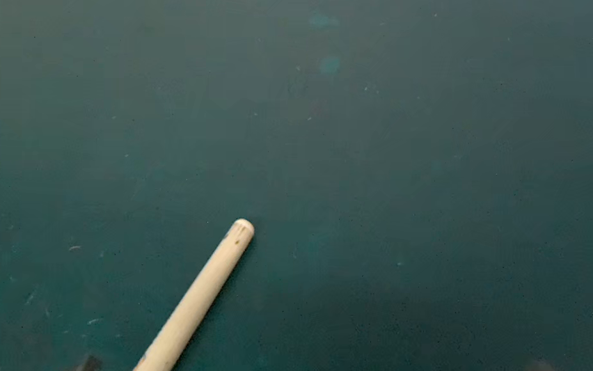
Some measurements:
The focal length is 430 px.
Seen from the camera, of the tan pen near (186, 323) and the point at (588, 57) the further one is the point at (588, 57).
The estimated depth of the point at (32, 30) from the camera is 301 mm.
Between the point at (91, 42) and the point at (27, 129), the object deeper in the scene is the point at (91, 42).
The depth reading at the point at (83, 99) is 261 mm.
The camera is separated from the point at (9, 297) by 196 mm.
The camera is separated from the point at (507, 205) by 205 mm.
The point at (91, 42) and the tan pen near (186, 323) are 205 mm apart.
